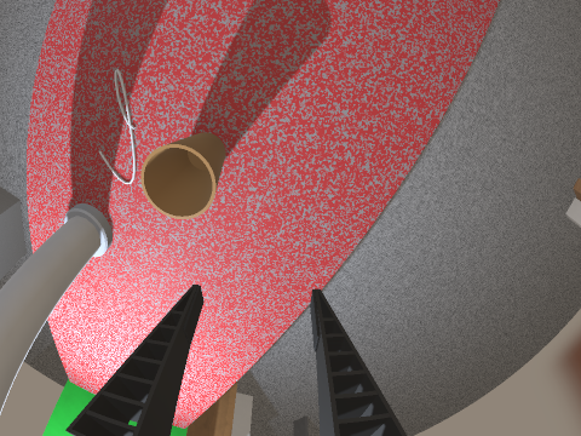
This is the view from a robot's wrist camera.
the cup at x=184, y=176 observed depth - 27.6 cm
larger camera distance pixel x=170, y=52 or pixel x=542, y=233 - Pixel x=542, y=233
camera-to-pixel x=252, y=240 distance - 36.1 cm
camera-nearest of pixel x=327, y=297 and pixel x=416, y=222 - Pixel x=416, y=222
